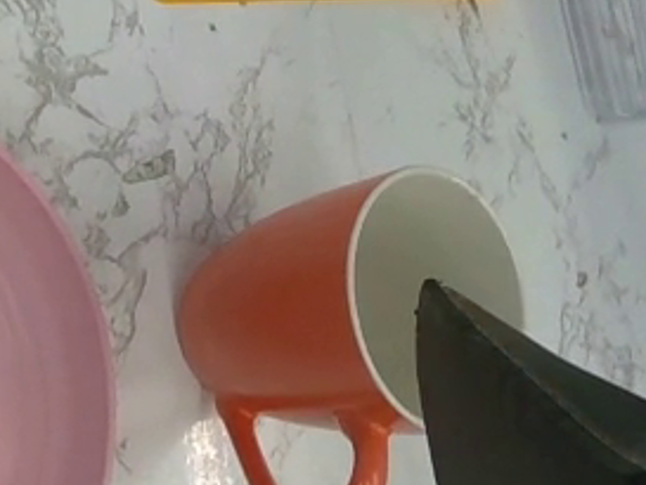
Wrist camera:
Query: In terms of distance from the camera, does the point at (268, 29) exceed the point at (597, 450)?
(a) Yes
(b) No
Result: a
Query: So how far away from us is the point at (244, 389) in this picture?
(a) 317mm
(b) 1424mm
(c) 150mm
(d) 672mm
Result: a
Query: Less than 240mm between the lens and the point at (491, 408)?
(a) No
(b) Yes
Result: b
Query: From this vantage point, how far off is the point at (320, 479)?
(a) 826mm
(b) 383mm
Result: b
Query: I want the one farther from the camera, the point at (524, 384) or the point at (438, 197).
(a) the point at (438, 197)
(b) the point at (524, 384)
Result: a
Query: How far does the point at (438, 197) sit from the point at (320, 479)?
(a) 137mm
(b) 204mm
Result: a
